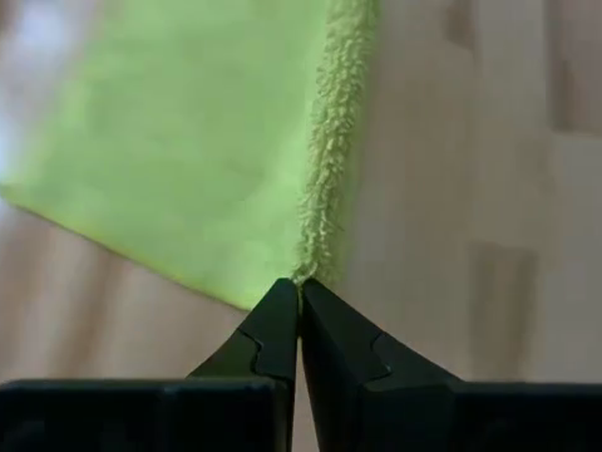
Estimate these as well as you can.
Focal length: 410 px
Measure how far the spot at 592,301 and the lime towel at pixel 203,139 are from each other.
1: 4.4 in 2: 8.8 in
2
What's the straight distance from the spot at 468,337 over to the spot at 59,25?
1: 13.6 in 2: 6.2 in 3: 2.9 in 4: 1.3 in
1
Need depth of the lime towel at pixel 203,139 from the camera.
1: 28.1 in 2: 9.8 in 3: 16.6 in 4: 47.6 in
2
From the camera, how far is the spot at 567,187?
1: 14.7 in 2: 8.9 in 3: 24.3 in
2
Ranking the spot at 50,334 and the spot at 31,389 by distance from the camera, which comes out farther?
1: the spot at 50,334 2: the spot at 31,389
1
What's the depth of the spot at 468,337 in this frame?
1: 13.8 in 2: 8.0 in
2
What's the depth to the spot at 592,301?
1: 8.1 in 2: 14.3 in
1
Which is the more distant of the spot at 393,264 and the spot at 59,25?
1: the spot at 393,264 2: the spot at 59,25
2
